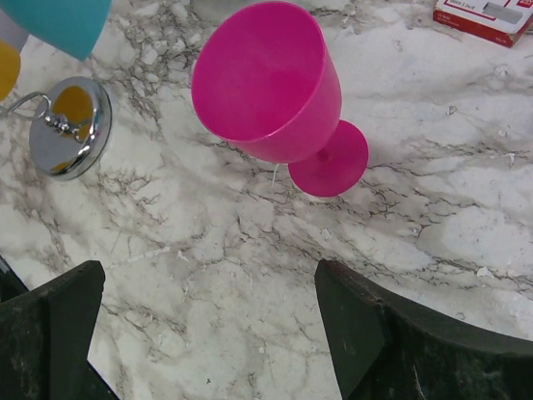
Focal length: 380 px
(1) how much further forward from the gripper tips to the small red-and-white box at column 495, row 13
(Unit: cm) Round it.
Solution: 23 cm
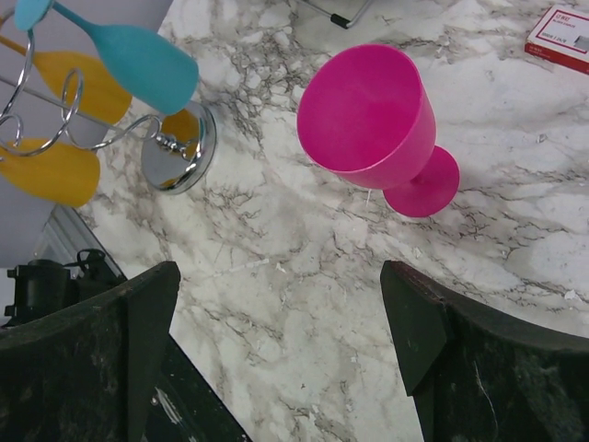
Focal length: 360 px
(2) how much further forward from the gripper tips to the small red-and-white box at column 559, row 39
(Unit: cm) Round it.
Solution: 23 cm
